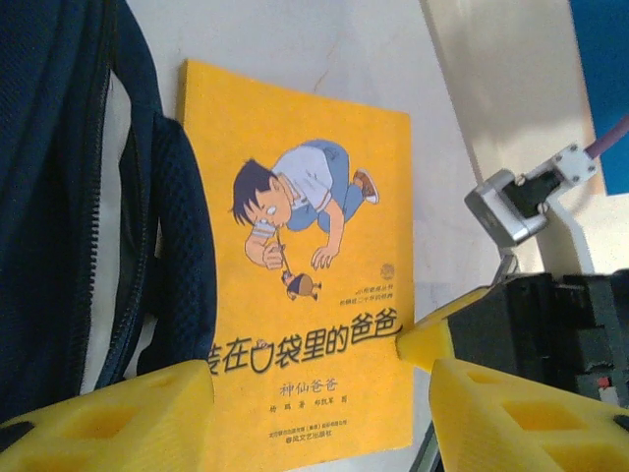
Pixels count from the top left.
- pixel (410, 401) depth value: 24 centimeters.
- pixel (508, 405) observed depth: 7 centimeters.
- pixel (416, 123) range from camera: 40 centimeters.
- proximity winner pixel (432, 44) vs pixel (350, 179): Pixel (350, 179).
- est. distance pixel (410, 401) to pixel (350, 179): 14 centimeters.
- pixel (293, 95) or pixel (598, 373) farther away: Pixel (293, 95).
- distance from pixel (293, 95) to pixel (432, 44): 31 centimeters.
